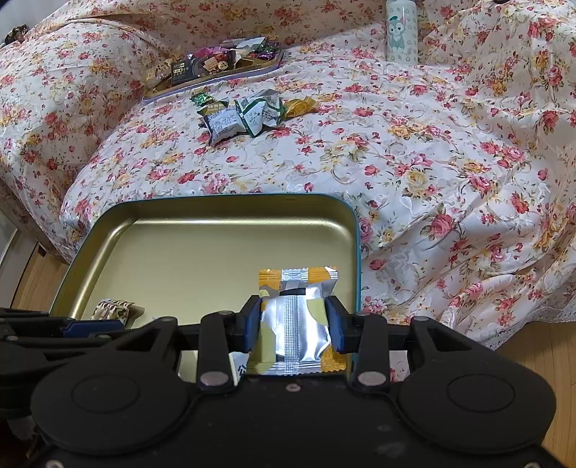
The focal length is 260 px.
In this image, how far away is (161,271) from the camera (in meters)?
0.253

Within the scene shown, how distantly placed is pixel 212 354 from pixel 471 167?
0.301 metres

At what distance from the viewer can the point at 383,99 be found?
32.8 cm

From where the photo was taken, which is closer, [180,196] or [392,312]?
[392,312]

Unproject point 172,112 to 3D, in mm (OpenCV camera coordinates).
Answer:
(-228, -229, 426)

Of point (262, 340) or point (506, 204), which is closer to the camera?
point (262, 340)

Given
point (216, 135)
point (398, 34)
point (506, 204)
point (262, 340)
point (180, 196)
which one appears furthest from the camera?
point (398, 34)

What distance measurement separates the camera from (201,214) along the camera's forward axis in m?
0.278

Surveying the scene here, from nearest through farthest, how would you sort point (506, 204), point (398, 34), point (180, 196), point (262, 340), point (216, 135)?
point (262, 340) → point (506, 204) → point (180, 196) → point (216, 135) → point (398, 34)

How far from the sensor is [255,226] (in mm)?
268

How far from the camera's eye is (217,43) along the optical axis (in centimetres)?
53.0

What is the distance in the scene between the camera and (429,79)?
0.375 m

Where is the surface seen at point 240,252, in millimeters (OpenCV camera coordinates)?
(-52, 16, 252)

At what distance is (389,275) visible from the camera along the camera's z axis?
24.3 cm

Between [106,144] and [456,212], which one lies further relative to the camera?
[106,144]

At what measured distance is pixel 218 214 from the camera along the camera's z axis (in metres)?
0.275

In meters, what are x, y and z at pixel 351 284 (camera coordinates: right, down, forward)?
(0.046, 0.040, 0.215)

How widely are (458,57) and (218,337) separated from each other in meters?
0.563

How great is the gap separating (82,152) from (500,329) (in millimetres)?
728

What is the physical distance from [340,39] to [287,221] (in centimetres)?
50.6

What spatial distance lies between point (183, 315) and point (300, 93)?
35.4cm

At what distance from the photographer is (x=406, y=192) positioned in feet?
0.761

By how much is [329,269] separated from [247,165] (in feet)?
0.580
